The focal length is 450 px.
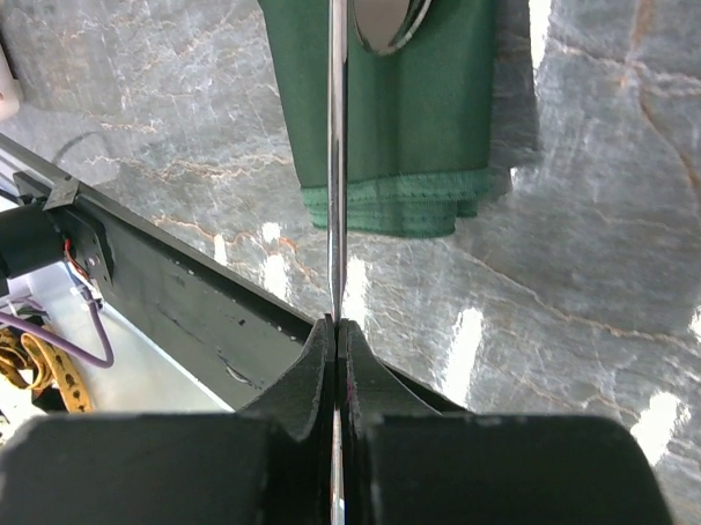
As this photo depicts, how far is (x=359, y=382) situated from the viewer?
9.1cm

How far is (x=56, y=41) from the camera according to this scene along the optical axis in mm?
308

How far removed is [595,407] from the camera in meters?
0.15

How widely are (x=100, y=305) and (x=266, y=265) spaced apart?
337 mm

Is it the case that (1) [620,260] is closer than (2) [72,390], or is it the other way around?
(1) [620,260]

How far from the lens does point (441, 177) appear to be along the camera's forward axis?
127 millimetres

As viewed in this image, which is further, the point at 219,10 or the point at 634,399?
the point at 219,10

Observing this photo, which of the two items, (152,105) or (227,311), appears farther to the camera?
(227,311)

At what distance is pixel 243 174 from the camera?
23.0 centimetres

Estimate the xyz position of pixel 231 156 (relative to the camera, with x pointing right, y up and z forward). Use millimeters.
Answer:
(-61, 54, 231)

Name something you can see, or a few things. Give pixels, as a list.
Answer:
- utensil [337,160]

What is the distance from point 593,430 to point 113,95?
32.6 cm

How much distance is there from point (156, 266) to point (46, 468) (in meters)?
0.34

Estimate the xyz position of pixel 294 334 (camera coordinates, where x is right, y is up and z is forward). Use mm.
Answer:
(-33, -42, 263)

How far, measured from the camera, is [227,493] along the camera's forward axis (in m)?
0.03

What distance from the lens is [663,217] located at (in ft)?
0.39

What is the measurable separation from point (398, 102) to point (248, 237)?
142 millimetres

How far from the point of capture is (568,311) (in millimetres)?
147
